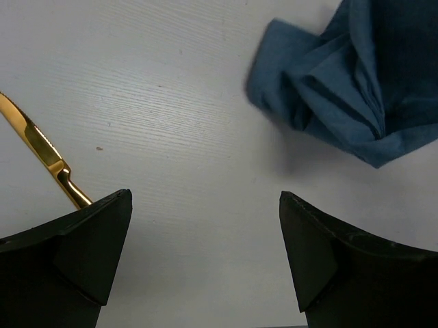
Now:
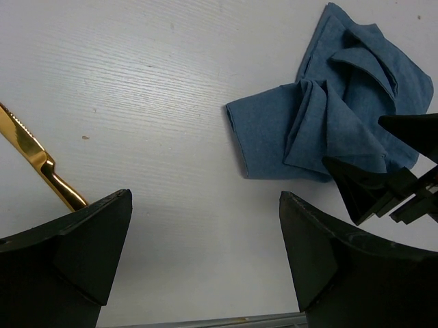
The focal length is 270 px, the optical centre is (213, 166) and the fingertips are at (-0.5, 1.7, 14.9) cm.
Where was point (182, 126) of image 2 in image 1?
[188, 140]
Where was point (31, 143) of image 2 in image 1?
[50, 152]
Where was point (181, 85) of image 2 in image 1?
[187, 104]
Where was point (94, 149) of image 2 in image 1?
[107, 159]
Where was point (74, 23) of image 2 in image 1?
[95, 48]
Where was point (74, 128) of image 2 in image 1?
[90, 140]
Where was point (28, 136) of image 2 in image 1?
[48, 146]
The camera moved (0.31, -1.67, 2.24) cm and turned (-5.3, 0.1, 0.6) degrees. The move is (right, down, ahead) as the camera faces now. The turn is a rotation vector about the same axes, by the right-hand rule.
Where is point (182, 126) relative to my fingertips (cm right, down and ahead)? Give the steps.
Same point in image 1: (188, 140)
Lens distortion: small
With the camera's turn undone = (188, 140) rotated by (5.3, -0.1, -0.6) degrees = (187, 115)
Parallax in y = 115 − 126 = -11 px
Pixels from centre = 115 − 166 = -51 px
Depth = (focal length × move down − pixels from centre × move ahead) ÷ parallax = (270 × (-1.67) − (-51) × 2.24) ÷ (-11) = (-450.9 − (-114.24)) ÷ (-11) = -336.66 ÷ (-11) = 30.6 cm
Right of the camera = (x − centre x) × depth ÷ focal length = (182 − 213) × 30.6 ÷ 270 = -3.5 cm
Down from the camera = (y − centre y) × depth ÷ focal length = (126 − 166) × 30.6 ÷ 270 = -4.5 cm
Offset = (right, down, depth) − fingertips = (-3.5, -4.5, 30.6) − (-0.5, 1.7, 14.9) = (-3.0, -6.2, 15.7) cm
Would the fingertips close on that exact spot? no
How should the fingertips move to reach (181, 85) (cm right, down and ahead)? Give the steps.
Same point in image 1: (187, 104)
Lens distortion: small
With the camera's turn undone = (187, 104) rotated by (5.3, -0.1, -0.6) degrees = (185, 77)
Parallax in y = 77 − 85 = -8 px, too small to triangulate
Depth ≈ 30.2 cm
Right of the camera = (x − centre x) × depth ÷ focal length = (181 − 213) × 30.2 ÷ 270 = -3.6 cm
Down from the camera = (y − centre y) × depth ÷ focal length = (85 − 166) × 30.2 ÷ 270 = -9.1 cm
Offset = (right, down, depth) − fingertips = (-3.6, -9.1, 30.2) − (-0.5, 1.7, 14.9) = (-3.1, -10.8, 15.3) cm
Would the fingertips close on that exact spot? no
